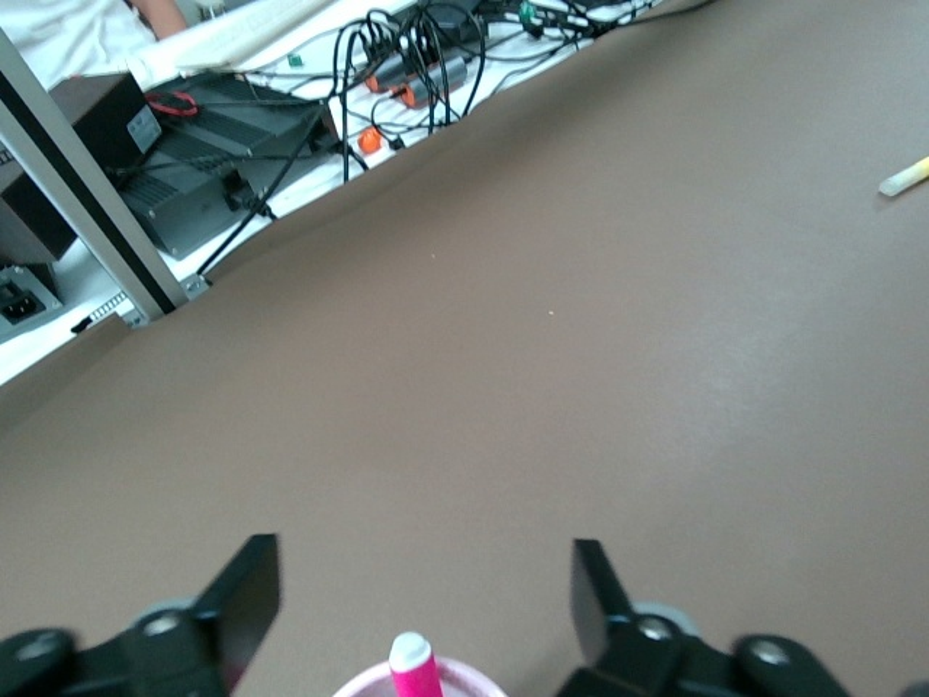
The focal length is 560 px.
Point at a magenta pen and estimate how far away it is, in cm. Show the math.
Position in the image: (412, 668)
Opposite edges: (391, 670), (435, 662)
Apparent size = √((435 - 391)² + (670 - 662)²) = 45 px
True size ≈ 1.7 cm
Distance from the camera = focal length · true size / apparent size = 560 · 1.7 / 45 = 21.2 cm
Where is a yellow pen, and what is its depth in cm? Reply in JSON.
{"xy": [903, 177], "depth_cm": 48.7}
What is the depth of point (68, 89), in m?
0.604
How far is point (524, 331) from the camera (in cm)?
45.0
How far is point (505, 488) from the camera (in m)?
0.365
